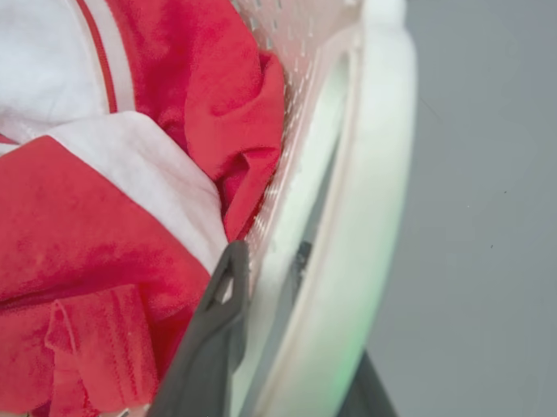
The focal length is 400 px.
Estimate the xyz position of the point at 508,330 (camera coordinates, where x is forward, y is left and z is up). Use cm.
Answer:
(43.4, -25.2, -13.5)

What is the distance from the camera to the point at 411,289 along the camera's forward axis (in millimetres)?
432

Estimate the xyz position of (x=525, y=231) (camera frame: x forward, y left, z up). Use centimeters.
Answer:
(44.2, -27.2, -2.5)

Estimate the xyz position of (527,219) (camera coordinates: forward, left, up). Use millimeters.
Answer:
(444, -274, -12)

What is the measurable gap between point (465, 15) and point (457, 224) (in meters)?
0.233

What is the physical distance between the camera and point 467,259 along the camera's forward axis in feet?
1.435

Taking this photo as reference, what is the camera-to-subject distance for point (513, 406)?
42.9 centimetres

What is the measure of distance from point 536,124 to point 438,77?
0.400ft

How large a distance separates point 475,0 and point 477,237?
265mm

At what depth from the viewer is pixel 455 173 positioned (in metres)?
0.446

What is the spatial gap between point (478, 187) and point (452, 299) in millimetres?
126

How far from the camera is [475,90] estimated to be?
452mm

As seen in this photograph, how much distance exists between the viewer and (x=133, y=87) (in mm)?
190

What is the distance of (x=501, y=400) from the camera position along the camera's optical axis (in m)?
0.430

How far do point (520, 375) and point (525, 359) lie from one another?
0.019m

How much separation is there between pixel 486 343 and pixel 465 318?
36mm

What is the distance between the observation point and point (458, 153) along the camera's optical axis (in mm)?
447

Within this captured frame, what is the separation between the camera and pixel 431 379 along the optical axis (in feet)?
1.401
